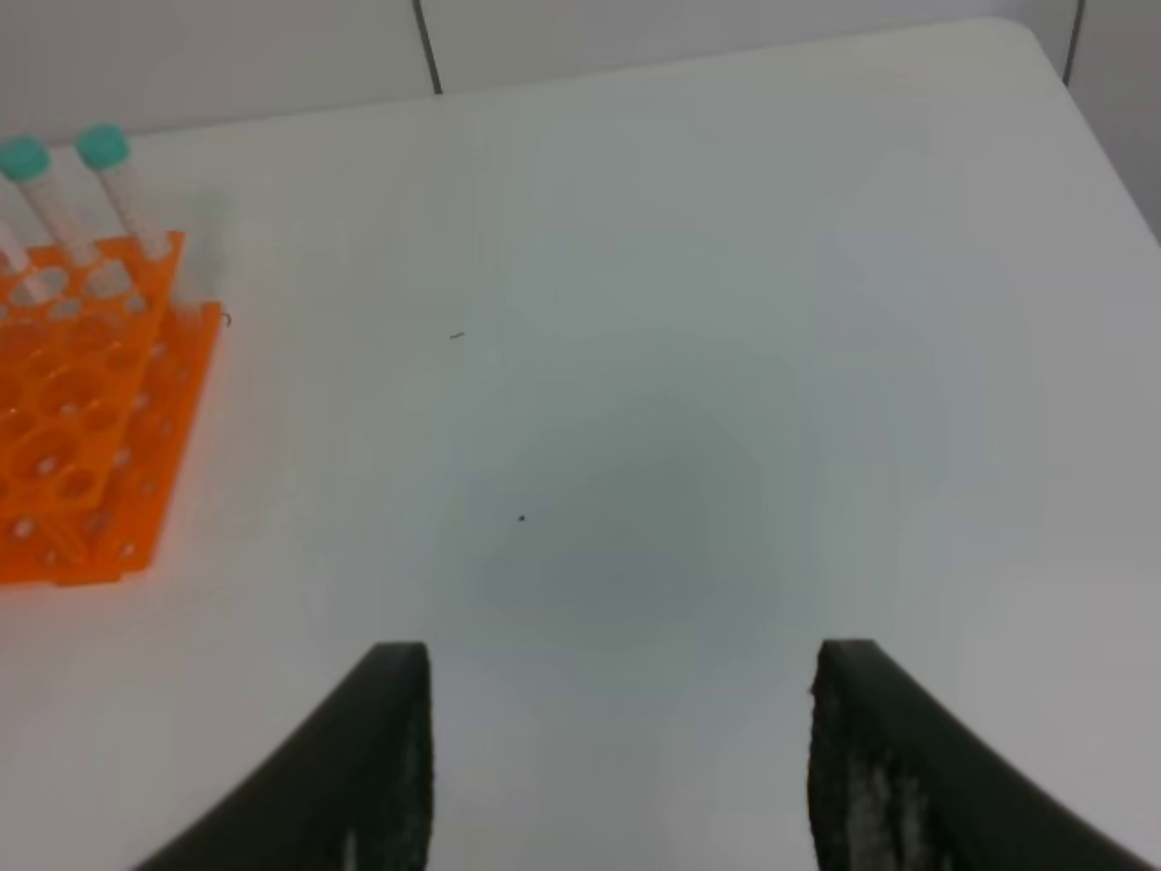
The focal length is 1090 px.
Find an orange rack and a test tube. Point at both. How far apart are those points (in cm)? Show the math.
Orange rack: pixel (102, 371), depth ≈ 47.8 cm
Test tube: pixel (102, 146), depth ≈ 48.0 cm
Gap across the image ≈ 9.8 cm
Depth gap = 48.0 - 47.8 = 0.2 cm
Distance = √(gap across the image² + depth gap²) = √(9.8² + 0.2²) = 9.8 cm
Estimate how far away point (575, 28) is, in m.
0.656
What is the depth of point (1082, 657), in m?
0.393
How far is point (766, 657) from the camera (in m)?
0.408
